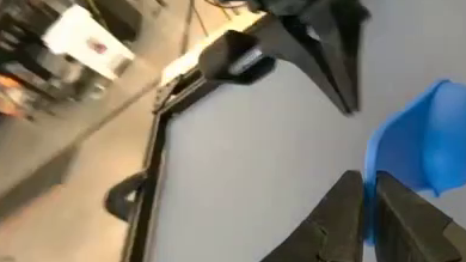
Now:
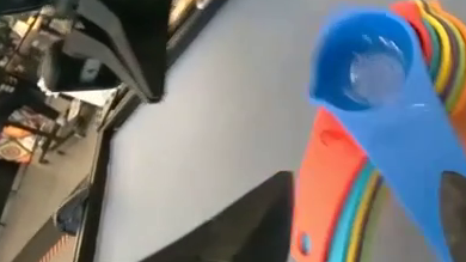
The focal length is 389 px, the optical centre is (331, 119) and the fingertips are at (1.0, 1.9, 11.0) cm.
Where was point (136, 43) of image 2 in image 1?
[349, 58]
